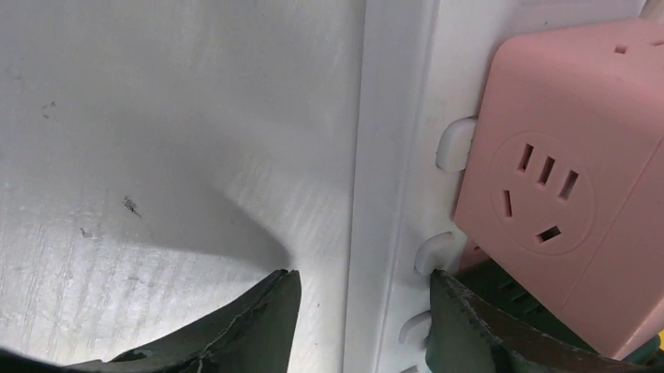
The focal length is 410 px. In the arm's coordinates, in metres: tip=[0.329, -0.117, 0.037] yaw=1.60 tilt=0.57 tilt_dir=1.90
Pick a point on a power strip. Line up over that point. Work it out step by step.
Power strip: pixel (434, 39)
Going straight down, the gripper lands at: (362, 272)
Error right in the image ~ 0.013 m
Error up in the image ~ 0.081 m
Image right, in the arm's axes = (cos(yaw), sin(yaw)) = (cos(1.60), sin(1.60)) = (-0.029, 1.000)
Image up, in the arm's axes = (-sin(yaw), cos(yaw)) = (-1.000, -0.029)
Move = error right * image right + error up * image up = 0.013 * (-0.029, 1.000) + 0.081 * (-1.000, -0.029) = (-0.081, 0.011) m
Target = tip + move = (0.329, -0.117) + (-0.081, 0.011) = (0.248, -0.106) m
Length of the move = sqrt((-0.081)**2 + 0.011**2) = 0.082 m
Already lined up (within 0.02 m)? 0.082 >= 0.02, so no
